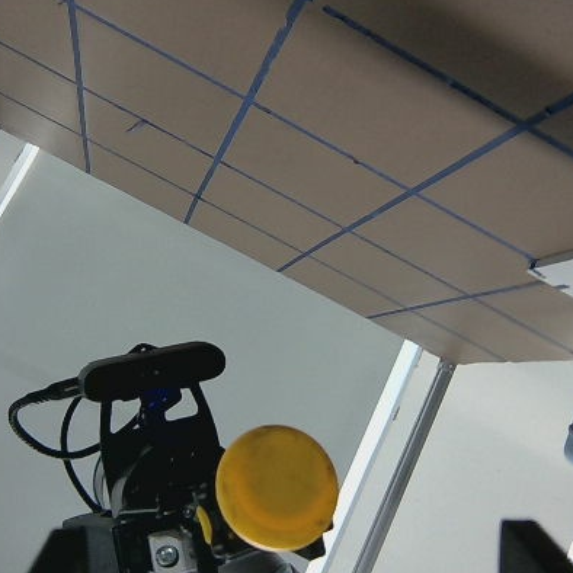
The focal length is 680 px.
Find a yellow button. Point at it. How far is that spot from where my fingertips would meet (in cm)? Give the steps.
Where the fingertips would meet: at (289, 538), depth ~ 16.0 cm
Yellow button: at (277, 477), depth ~ 21.4 cm
Forward = object depth - fingertip depth = 21.4 - 16.0 = 5.4 cm
Right of the fingertips ~ 0.0 cm
Down from the fingertips ~ 0.0 cm
Straight-line distance = sqrt(forward**2 + right**2 + down**2) = sqrt(5.4**2 + 0.0**2 + 0.0**2) = 5.4 cm
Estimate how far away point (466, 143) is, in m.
0.70
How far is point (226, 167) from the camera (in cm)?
108.9
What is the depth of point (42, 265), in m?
2.62
